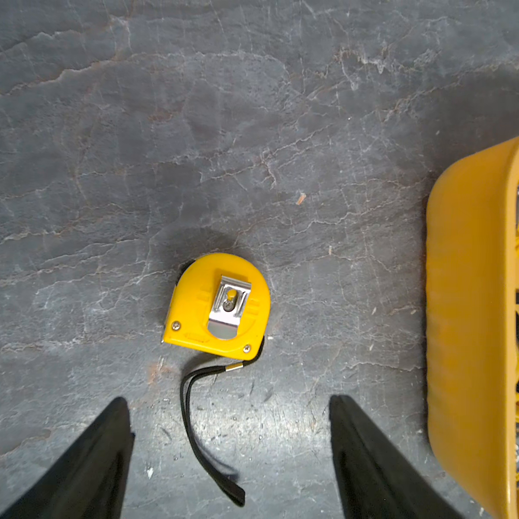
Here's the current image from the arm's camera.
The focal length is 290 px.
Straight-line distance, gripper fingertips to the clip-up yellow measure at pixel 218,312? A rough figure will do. I estimate 7 centimetres.
